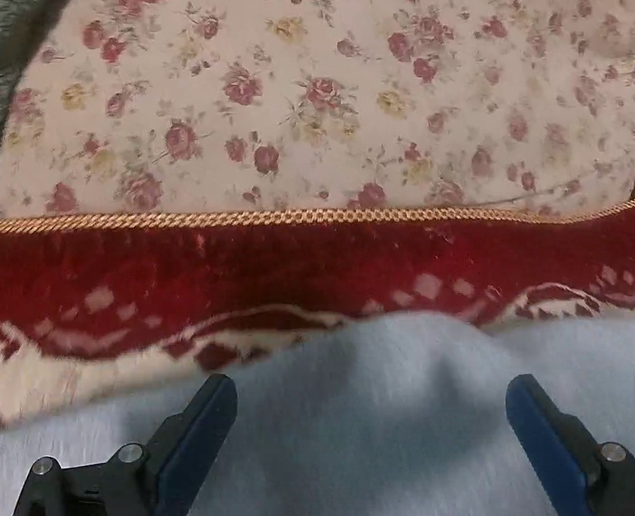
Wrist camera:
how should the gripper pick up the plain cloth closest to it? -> pinch a fold gently and lift slowly
depth from camera for the point at <375, 467>
Report lengths in centimeters. -> The depth is 13.9 cm.
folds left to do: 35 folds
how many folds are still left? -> there are 35 folds left to do.
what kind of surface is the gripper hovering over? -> it's over layers of soft fabric, some patterned and some plain.
Which sits further from the lens, the spot at pixel <283, 166> or the spot at pixel <366, 333>? -> The spot at pixel <283, 166> is farther.
Depth to the spot at pixel <394, 271>, please. Report lengths in centimeters. -> It's about 29.4 cm away.
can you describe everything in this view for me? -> a cream fabric with pink and yellow roses fills the top, with a gold braided-looking line along its lower edge. below that is a deep red band with a cream and pink pattern, and a plain light grey-blue cloth covers the bottom. two dark gripper fingers with blue inner pads reach in from the lower corners.
How far does the floral quilt at <346, 63> lie from the point of view of this shot in centimeters? -> About 25.2 cm from the camera.
